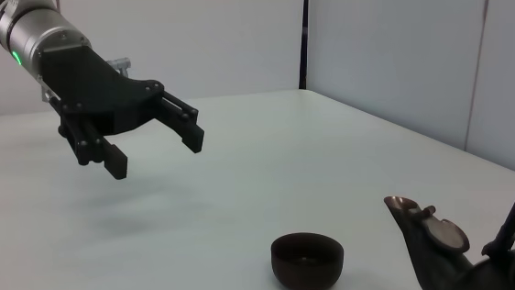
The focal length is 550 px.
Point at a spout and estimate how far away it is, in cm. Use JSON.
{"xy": [437, 244], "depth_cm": 30.3}
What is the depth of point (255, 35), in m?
0.995
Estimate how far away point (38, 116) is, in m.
0.864
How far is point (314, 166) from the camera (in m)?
0.658
